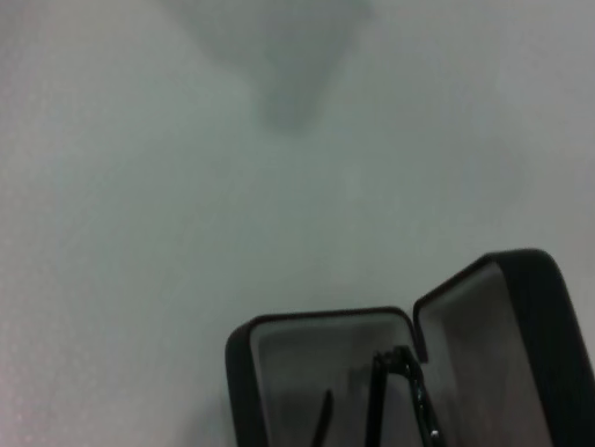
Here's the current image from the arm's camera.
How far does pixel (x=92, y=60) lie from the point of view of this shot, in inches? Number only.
9.5
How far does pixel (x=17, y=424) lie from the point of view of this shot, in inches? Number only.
7.6
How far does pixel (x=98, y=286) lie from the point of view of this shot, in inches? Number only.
8.5
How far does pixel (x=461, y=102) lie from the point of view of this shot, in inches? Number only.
12.2
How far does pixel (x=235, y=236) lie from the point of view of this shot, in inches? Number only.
9.6
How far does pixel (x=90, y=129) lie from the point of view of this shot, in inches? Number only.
9.2
